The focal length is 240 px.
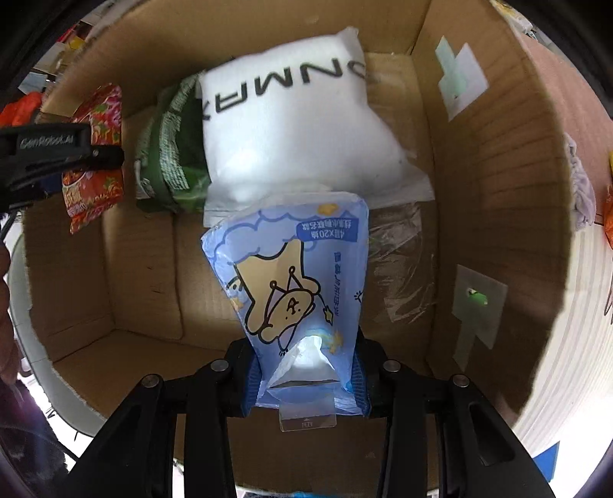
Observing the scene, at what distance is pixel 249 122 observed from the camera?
0.090m

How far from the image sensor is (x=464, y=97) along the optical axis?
77mm

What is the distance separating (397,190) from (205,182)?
108mm

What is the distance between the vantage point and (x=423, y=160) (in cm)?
13.3

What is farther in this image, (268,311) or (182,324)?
(182,324)

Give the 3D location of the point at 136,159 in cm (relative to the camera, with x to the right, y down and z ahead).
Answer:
(-11.6, -6.9, 12.1)

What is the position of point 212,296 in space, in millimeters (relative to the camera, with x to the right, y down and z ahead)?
(-72, 29, 173)

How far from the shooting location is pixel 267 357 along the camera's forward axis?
0.093m

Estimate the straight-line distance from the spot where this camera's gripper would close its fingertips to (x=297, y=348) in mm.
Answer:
34

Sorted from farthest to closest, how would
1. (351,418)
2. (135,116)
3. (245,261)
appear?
(135,116)
(351,418)
(245,261)

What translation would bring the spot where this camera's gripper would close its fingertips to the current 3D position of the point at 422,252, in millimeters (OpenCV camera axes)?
(77, -41, 13)

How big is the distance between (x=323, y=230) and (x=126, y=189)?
0.207 meters

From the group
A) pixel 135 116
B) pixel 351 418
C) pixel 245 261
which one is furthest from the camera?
pixel 135 116

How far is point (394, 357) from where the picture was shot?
0.514 feet

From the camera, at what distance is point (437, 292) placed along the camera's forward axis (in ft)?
0.463

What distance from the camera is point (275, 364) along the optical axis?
9.6cm

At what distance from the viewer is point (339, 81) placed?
0.256 feet

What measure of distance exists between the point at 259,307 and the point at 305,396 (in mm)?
50

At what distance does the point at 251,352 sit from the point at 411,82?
0.643 feet

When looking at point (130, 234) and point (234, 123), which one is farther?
point (130, 234)

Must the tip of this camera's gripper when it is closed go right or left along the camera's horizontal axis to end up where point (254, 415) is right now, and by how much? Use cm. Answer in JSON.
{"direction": "left", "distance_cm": 3.0}

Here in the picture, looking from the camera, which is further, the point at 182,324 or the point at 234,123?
the point at 182,324

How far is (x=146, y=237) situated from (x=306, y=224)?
16.9 centimetres

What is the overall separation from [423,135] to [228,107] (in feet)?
0.406

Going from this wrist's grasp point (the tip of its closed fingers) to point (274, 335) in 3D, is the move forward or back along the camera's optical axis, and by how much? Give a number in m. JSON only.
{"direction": "back", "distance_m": 0.040}

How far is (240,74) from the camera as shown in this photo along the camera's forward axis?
0.087 m

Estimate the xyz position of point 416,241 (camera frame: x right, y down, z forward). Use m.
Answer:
(0.073, -0.012, 0.142)
